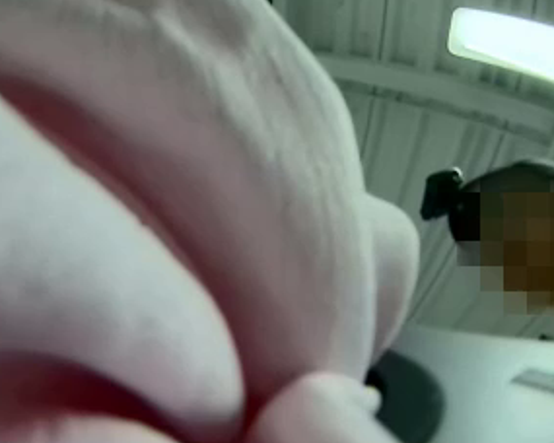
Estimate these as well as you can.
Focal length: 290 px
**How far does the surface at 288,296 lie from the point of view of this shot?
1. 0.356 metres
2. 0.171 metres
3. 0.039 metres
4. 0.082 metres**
4. 0.082 metres

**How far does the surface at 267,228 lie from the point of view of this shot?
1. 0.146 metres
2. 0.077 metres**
2. 0.077 metres

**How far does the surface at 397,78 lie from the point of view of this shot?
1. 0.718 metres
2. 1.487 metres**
2. 1.487 metres

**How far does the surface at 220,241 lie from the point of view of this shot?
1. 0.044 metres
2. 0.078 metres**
2. 0.078 metres

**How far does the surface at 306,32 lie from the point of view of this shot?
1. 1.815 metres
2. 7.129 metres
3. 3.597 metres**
1. 1.815 metres

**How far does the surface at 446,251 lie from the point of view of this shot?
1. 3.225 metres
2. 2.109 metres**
2. 2.109 metres

